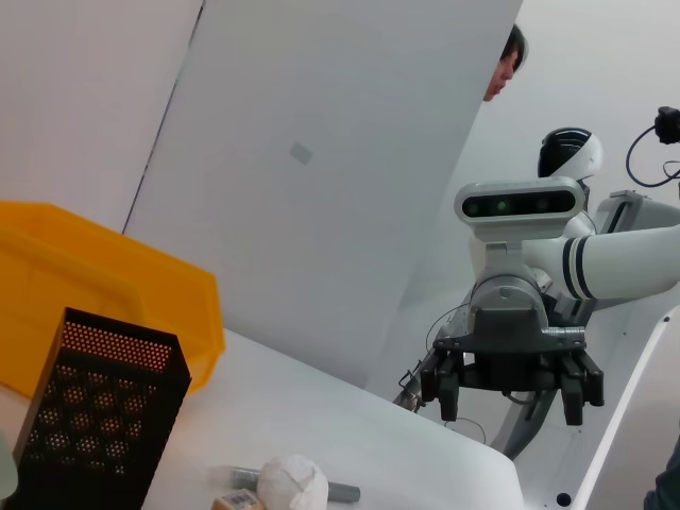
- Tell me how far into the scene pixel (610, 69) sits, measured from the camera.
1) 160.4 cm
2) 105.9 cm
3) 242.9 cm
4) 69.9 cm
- 3)
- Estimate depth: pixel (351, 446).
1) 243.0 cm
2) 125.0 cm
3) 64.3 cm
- 3)
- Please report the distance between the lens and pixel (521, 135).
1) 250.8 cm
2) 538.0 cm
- 1)
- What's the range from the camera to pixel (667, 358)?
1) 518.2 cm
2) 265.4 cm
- 2)
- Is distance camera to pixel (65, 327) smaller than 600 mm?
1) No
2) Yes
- 2)
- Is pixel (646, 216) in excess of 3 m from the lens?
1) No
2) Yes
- 1)
